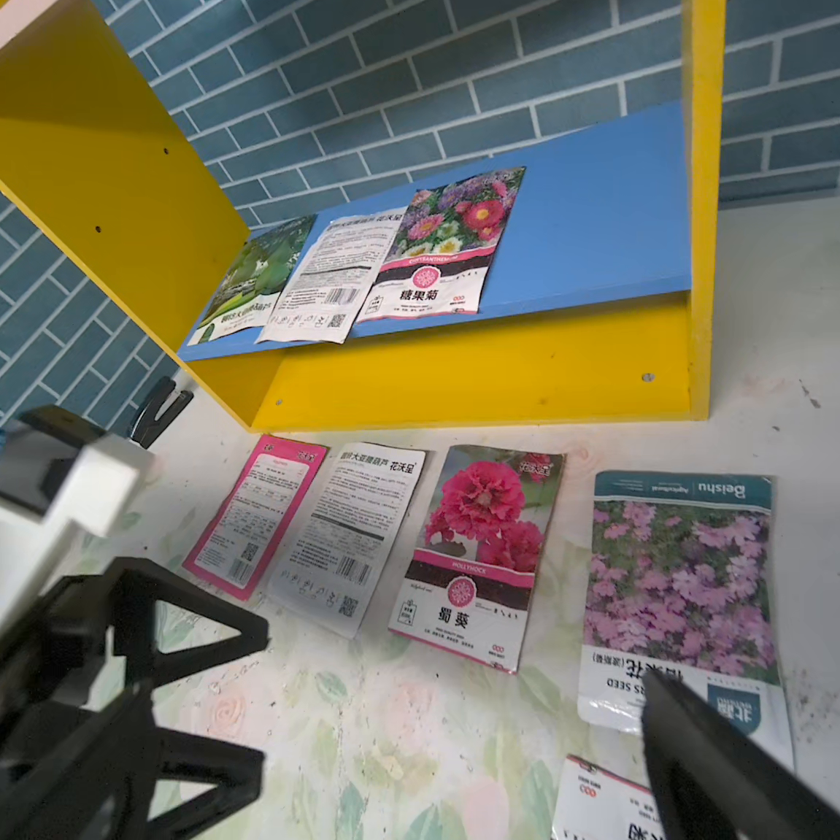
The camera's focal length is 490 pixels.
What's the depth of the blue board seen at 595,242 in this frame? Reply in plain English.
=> Maybe 35.0 cm.
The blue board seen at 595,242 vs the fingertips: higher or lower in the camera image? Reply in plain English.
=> In the camera image, the blue board seen at 595,242 appears higher than the fingertips.
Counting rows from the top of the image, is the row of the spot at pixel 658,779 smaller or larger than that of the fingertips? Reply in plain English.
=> The row number is larger for the spot at pixel 658,779.
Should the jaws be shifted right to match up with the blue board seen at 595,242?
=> yes
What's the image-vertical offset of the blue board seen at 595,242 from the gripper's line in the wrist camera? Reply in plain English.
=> That's 3.6 cm up, gripper frame.
